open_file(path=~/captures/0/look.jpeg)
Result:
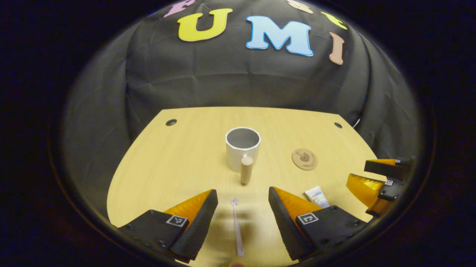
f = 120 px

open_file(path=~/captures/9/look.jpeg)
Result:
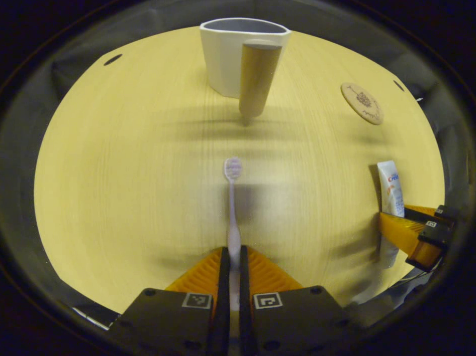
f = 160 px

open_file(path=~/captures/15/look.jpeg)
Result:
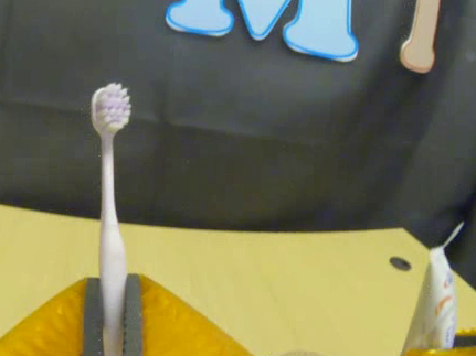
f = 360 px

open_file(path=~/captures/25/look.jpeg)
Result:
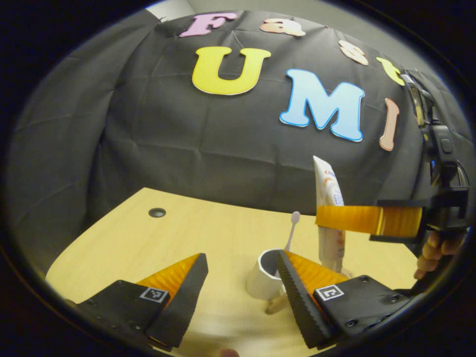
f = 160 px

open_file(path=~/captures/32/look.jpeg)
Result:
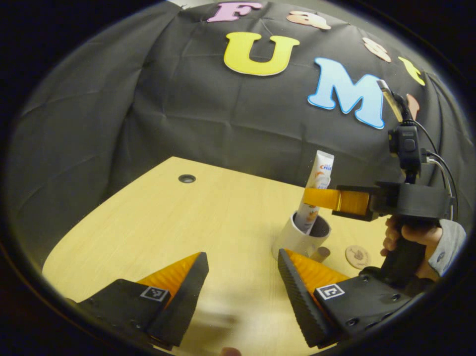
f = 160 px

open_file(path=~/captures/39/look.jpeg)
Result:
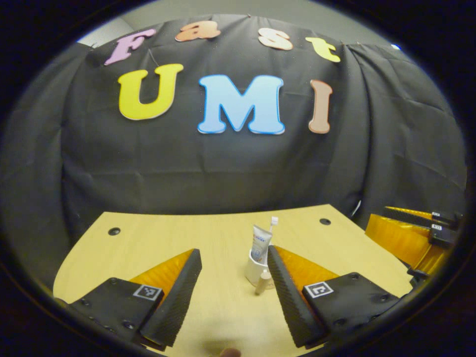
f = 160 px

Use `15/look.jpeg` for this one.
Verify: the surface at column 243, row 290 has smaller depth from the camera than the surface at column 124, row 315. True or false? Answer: False.
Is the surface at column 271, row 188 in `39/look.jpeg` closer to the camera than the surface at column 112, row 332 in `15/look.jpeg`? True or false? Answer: False.
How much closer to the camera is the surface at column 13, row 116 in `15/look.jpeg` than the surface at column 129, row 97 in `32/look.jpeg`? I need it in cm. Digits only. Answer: 7.9
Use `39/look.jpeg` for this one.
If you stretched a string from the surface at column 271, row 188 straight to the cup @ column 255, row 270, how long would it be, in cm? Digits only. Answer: 47.7
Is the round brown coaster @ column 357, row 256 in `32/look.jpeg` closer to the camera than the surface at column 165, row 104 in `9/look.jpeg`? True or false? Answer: False.
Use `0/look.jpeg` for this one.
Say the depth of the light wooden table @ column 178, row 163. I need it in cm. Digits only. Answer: 31.2
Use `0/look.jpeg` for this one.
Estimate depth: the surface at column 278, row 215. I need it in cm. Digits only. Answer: 8.6
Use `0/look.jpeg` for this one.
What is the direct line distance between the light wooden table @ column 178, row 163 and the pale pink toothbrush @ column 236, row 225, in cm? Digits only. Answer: 24.9
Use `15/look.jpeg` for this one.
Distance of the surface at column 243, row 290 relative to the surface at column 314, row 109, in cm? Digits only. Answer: 40.6
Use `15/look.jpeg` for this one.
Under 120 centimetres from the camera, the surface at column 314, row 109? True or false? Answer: True.
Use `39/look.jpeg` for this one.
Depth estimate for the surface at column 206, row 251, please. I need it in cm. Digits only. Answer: 43.0
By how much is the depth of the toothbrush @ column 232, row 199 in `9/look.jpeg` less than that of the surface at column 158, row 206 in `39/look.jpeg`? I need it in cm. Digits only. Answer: 51.6
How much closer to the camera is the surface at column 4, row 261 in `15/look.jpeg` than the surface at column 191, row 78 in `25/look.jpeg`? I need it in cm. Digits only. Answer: 10.8
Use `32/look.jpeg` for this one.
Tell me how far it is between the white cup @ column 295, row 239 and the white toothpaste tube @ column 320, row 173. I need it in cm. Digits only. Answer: 12.8
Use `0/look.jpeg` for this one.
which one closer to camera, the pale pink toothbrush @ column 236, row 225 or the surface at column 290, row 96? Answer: pale pink toothbrush @ column 236, row 225
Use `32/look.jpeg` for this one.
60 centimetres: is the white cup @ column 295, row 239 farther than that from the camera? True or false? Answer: False.
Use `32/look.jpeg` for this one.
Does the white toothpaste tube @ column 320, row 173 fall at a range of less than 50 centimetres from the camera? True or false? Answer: True.
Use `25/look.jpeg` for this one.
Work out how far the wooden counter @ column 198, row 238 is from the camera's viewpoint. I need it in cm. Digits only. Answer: 38.4
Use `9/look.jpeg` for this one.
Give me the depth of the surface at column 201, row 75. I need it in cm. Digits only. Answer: 17.4
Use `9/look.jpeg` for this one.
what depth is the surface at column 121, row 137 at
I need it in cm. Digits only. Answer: 15.5
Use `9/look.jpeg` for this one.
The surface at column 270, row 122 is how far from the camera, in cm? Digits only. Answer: 16.5
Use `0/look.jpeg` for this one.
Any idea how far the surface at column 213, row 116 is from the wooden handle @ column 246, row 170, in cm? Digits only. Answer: 38.3
